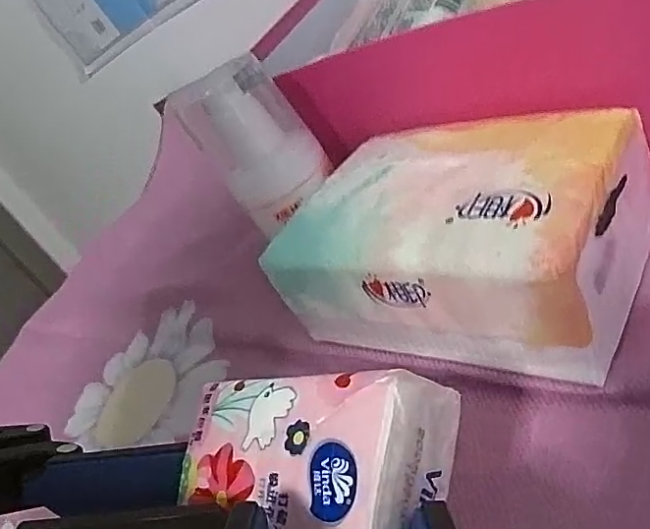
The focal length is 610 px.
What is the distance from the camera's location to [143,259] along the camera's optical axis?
475 mm

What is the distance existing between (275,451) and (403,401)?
0.034 m

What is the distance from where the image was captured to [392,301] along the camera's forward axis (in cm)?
19.8

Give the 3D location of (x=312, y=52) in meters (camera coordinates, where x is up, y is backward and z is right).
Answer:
(0.138, -0.377, -0.008)

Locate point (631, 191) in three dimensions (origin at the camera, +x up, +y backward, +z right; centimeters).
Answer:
(2.7, -17.7, 9.8)

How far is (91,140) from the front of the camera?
97.2 cm

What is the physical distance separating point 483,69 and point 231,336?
17.6 cm

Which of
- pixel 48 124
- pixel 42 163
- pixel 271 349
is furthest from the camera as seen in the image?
pixel 42 163

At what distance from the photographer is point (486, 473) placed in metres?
0.169

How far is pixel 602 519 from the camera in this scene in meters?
0.137

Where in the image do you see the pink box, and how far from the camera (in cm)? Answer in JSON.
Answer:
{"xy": [582, 87], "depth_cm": 19.4}

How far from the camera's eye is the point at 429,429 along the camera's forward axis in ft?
0.396

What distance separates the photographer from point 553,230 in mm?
152

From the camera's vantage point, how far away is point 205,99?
245 mm

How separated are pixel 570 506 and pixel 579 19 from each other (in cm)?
15.1

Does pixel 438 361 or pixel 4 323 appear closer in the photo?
pixel 438 361

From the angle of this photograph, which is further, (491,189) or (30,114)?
(30,114)
